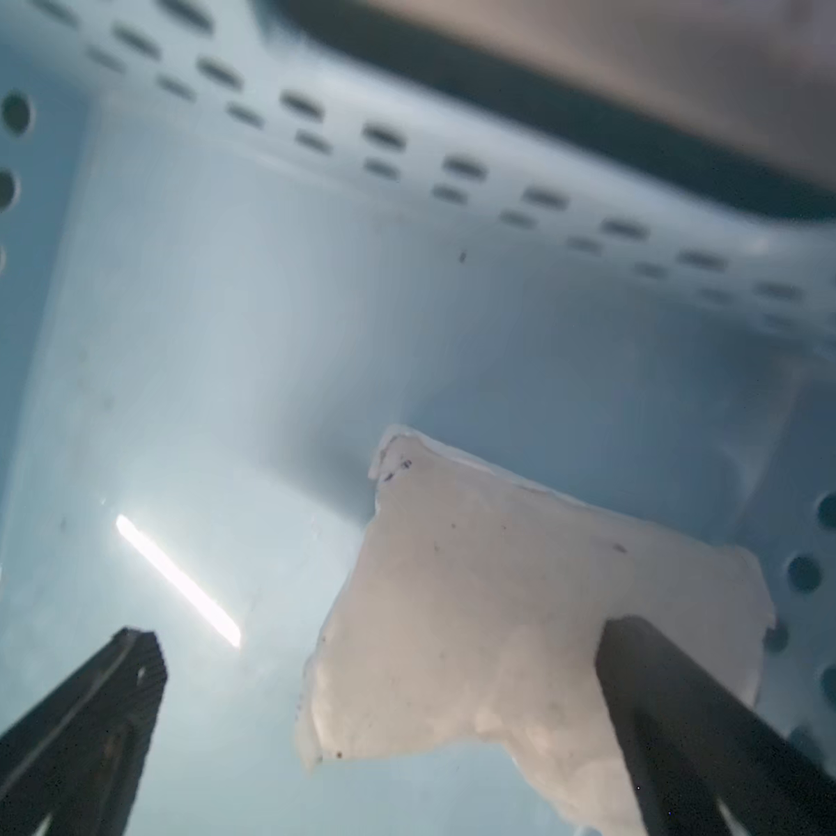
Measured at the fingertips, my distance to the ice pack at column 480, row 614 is 1 inch.
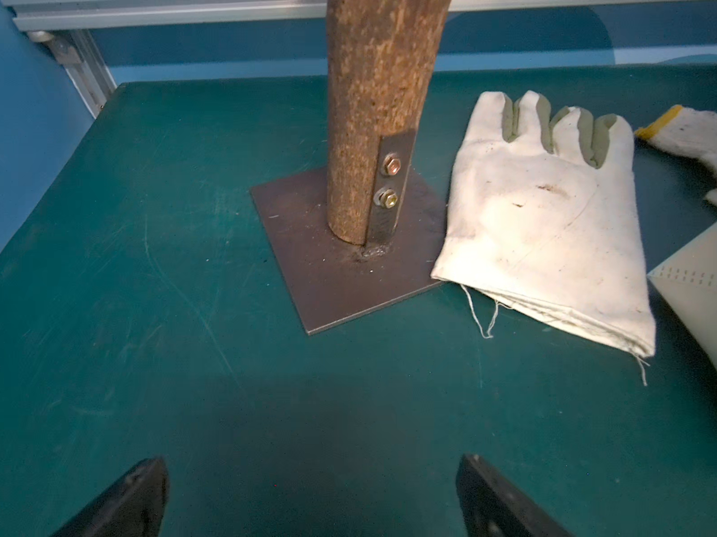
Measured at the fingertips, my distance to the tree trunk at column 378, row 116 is 6 inches.
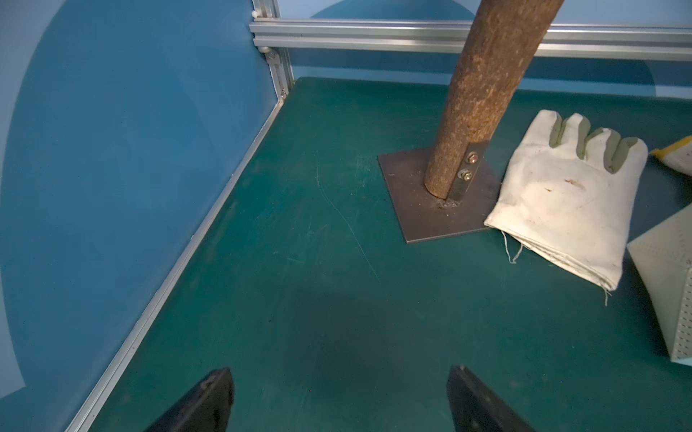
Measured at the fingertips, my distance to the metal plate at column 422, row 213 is 9 inches.
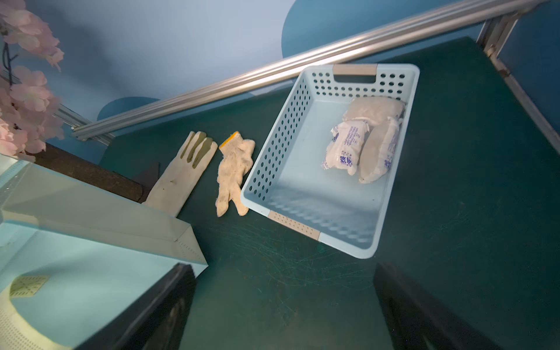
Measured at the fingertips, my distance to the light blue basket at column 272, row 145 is 12 inches.
